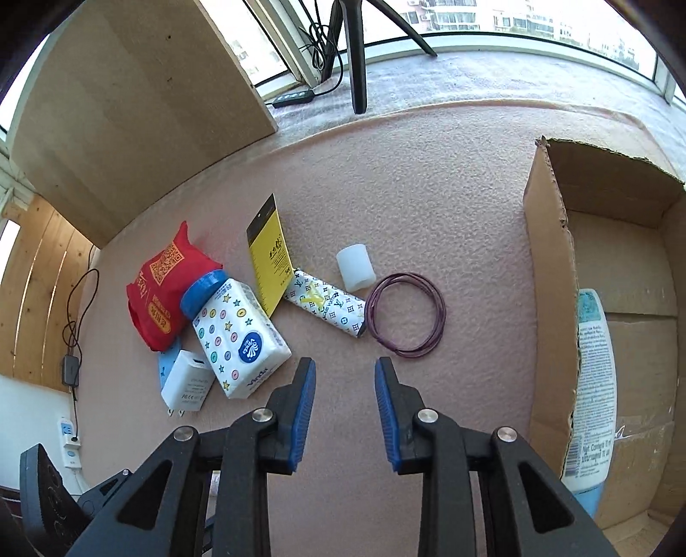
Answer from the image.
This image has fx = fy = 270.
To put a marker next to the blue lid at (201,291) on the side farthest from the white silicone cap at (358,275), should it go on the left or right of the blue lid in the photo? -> left
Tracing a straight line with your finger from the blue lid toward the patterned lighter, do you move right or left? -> right
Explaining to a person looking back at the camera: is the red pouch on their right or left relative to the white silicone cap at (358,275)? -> right
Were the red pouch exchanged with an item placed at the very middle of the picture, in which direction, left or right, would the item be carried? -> left
